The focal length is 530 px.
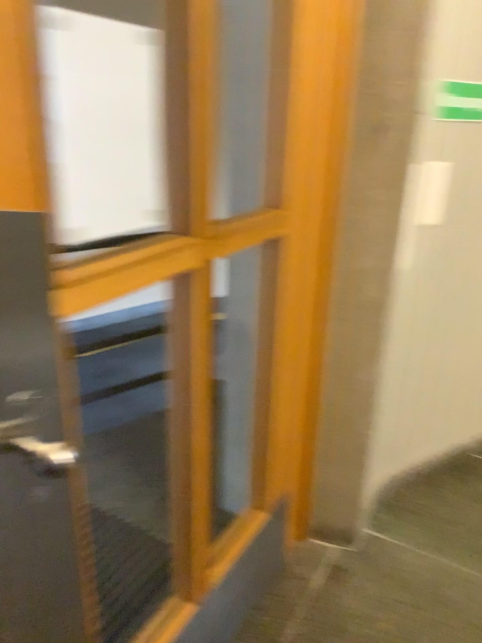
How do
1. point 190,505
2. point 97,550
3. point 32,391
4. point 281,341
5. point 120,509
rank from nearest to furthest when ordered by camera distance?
point 32,391
point 190,505
point 281,341
point 97,550
point 120,509

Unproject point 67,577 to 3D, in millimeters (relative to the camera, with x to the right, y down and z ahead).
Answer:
(-279, 427, 862)

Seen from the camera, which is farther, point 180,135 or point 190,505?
point 190,505

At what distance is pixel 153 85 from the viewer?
2.84ft

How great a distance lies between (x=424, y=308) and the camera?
204cm

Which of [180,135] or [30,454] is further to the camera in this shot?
[180,135]

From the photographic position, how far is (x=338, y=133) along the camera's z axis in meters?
1.44

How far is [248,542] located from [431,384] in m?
1.12

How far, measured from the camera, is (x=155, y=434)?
2.55m

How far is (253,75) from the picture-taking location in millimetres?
1459

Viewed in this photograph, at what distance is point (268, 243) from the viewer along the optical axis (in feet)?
4.24

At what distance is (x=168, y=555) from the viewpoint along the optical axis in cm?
180

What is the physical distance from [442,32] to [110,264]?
141 centimetres

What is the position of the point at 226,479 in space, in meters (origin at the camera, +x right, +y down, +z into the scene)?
(-0.05, 0.63, 2.04)

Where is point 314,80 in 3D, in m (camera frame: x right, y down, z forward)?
(0.18, -0.57, 1.30)

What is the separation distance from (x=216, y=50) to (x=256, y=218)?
50 centimetres

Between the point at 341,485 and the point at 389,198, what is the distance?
3.21 ft

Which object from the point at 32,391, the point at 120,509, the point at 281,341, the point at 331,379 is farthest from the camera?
the point at 120,509

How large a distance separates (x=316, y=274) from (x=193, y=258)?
0.67 metres

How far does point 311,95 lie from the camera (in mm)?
1309

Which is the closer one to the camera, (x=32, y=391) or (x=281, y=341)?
(x=32, y=391)

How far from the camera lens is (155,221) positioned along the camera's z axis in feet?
3.07

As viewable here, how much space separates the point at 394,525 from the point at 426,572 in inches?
9.2
